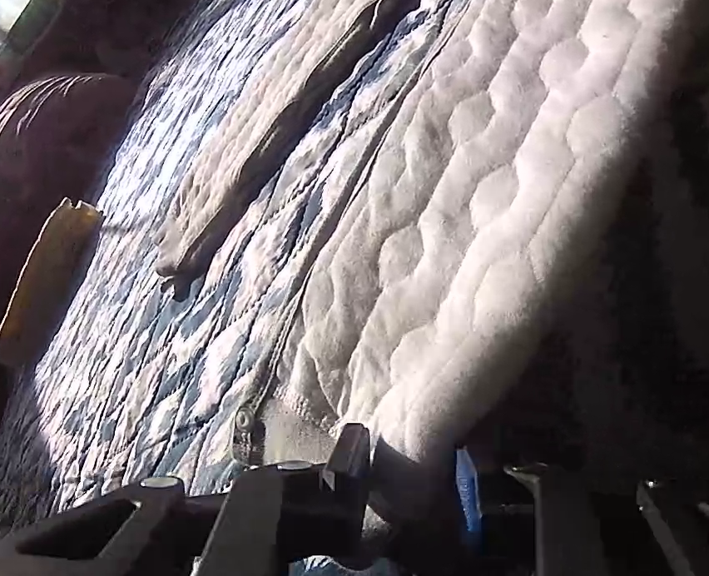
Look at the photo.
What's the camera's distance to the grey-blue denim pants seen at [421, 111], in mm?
I don't see the grey-blue denim pants anywhere in the frame.
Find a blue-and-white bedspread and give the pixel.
[168, 325]
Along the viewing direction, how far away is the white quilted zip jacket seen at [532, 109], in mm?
~184 mm
